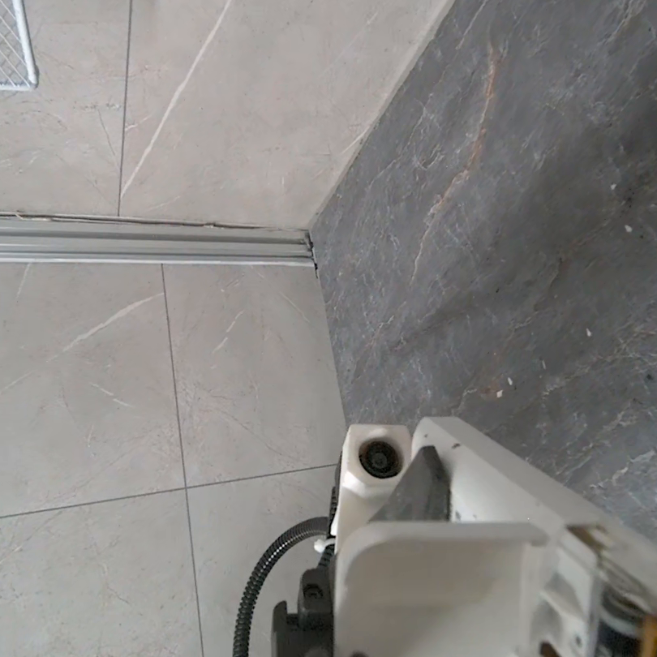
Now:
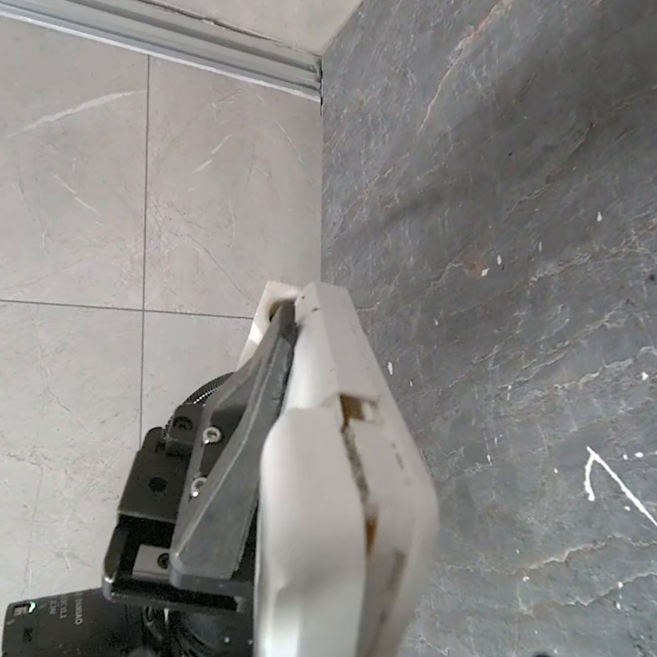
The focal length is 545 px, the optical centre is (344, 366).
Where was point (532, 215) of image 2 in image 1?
[530, 338]
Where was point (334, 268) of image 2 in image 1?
[357, 411]
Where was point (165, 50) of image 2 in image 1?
[175, 256]
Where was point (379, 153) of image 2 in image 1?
[378, 305]
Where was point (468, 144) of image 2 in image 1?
[458, 287]
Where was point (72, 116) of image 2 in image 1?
[103, 329]
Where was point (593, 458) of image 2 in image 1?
hidden
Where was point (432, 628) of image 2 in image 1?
out of view
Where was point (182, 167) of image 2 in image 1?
[202, 350]
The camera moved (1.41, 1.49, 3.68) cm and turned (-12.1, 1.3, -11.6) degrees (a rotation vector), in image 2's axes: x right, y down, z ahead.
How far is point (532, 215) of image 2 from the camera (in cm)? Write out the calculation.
In image 1: (530, 338)
Lens distortion: small, but non-square pixels can throw off triangulation
Depth ≈ 31.8 cm
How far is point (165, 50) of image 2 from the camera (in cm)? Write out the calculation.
In image 1: (175, 256)
Lens distortion: small, but non-square pixels can throw off triangulation
Depth ≈ 60.1 cm
